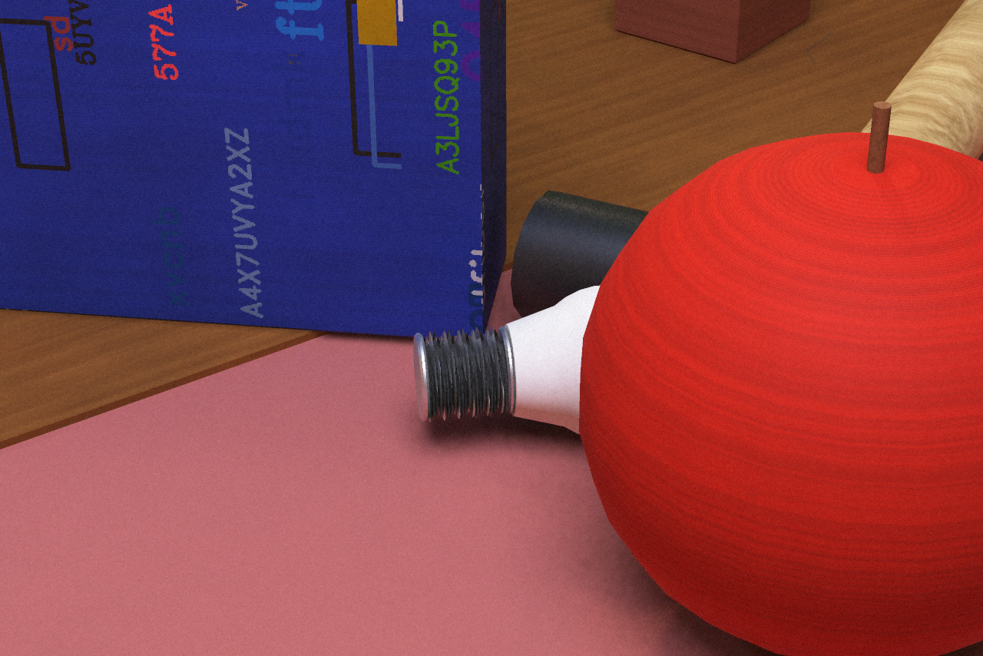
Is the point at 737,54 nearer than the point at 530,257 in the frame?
No

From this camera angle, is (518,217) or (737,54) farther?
(737,54)

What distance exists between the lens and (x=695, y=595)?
268mm

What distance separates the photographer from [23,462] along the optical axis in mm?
338

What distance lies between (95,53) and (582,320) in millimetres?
106

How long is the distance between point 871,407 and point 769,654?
0.064m

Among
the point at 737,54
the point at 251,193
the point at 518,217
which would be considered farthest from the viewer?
the point at 737,54

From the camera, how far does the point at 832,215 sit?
256mm

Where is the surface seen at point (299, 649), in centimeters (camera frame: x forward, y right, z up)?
(29.3, -3.1, -5.1)

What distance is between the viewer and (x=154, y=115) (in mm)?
352

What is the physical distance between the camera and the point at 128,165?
359 millimetres

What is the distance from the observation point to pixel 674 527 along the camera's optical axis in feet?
0.857

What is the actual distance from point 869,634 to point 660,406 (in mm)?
44

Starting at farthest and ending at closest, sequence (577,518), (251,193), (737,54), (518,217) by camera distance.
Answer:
(737,54) → (518,217) → (251,193) → (577,518)

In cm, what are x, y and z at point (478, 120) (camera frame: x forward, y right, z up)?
(34.3, -0.2, 3.9)

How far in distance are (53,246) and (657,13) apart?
0.196 meters

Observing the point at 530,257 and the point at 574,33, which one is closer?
the point at 530,257

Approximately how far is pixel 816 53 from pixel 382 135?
0.187 meters

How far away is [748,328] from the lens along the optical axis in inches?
9.86

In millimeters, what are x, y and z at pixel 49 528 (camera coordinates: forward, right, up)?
(321, -77, -35)

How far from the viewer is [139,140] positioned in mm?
356

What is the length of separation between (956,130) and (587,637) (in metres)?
0.167

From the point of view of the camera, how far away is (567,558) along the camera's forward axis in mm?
313
